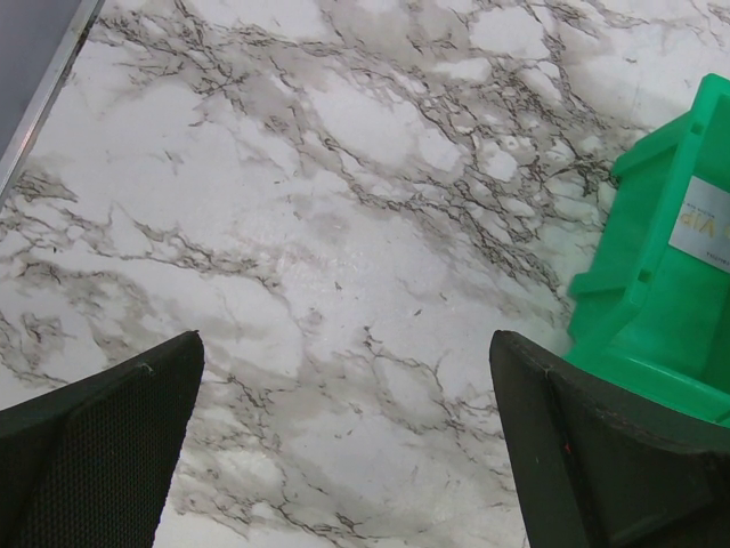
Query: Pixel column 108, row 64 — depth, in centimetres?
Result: About 33.1 cm
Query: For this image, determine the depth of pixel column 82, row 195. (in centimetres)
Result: About 32.1 cm
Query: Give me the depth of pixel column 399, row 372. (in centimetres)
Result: About 32.3 cm
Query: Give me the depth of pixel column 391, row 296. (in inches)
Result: About 12.9 in
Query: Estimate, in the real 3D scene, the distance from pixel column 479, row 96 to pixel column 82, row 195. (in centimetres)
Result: About 27.4 cm
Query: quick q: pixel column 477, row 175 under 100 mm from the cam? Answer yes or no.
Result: No
